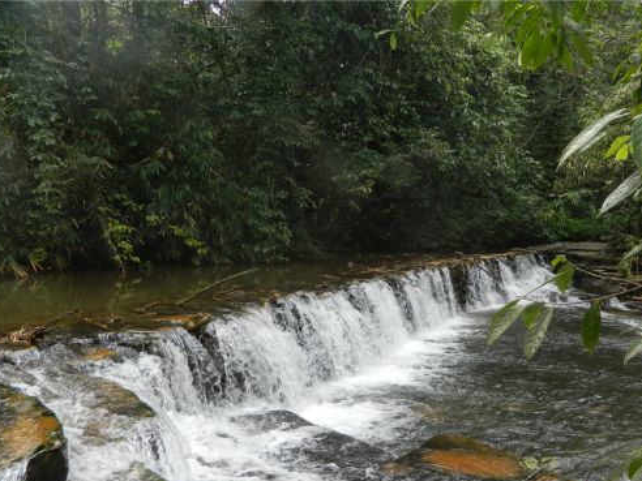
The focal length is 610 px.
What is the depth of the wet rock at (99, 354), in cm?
496.9
